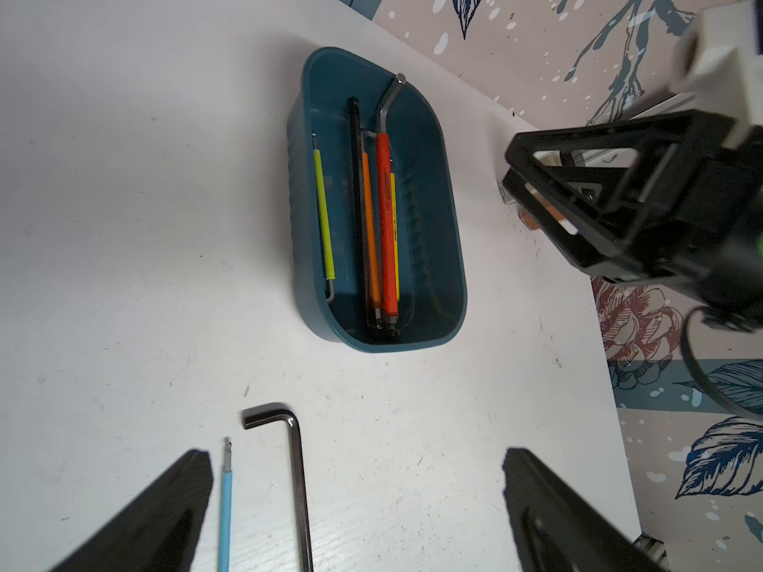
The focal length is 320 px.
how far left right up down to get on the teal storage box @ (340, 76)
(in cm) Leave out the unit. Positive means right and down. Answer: [-1.7, -11.2]
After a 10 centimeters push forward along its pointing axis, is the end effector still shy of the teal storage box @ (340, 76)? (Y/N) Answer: Y
